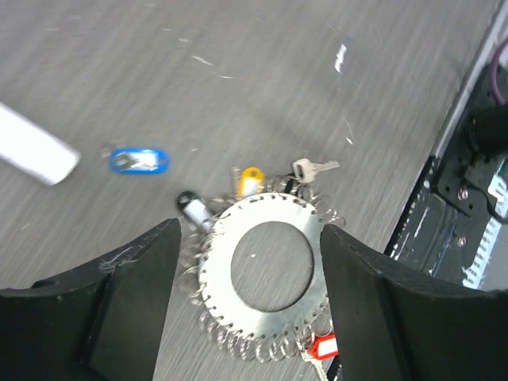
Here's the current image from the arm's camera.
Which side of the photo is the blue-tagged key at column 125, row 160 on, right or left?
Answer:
Left.
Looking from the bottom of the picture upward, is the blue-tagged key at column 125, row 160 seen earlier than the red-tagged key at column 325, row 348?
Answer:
No.
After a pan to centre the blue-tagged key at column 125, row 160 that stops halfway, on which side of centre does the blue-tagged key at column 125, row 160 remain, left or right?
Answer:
Left.
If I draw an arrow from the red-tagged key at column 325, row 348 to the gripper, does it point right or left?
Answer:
Left.
